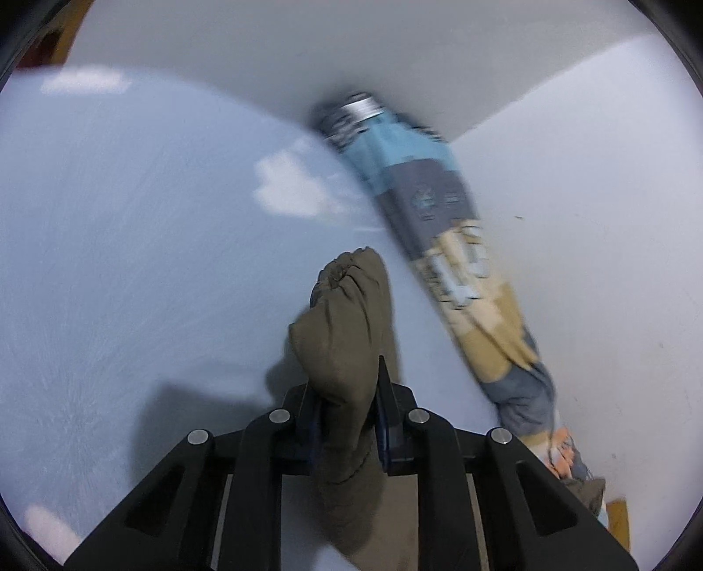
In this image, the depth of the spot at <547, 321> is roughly 0.769 meters.
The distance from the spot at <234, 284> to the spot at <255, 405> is 0.092 meters.
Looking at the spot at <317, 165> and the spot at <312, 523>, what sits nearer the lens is the spot at <312, 523>.
